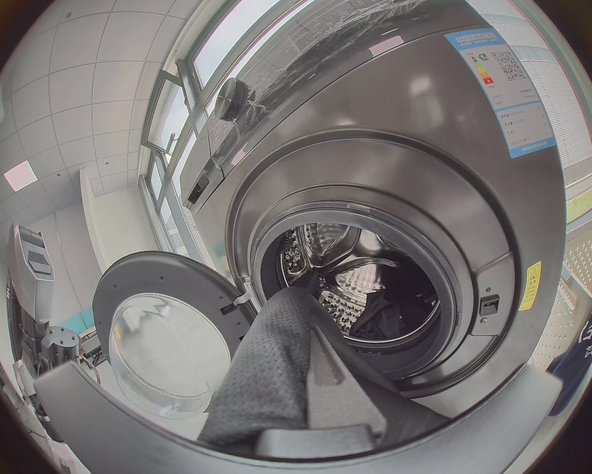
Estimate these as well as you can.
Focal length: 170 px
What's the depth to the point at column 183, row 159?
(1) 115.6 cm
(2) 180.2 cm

2

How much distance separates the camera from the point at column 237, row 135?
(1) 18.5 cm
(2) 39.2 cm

1

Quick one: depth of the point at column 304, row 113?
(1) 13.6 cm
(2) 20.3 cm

1

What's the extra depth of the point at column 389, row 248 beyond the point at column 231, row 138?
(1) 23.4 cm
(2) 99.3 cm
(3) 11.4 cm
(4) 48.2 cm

1

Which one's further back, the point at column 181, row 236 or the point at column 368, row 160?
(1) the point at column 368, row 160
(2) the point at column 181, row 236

2

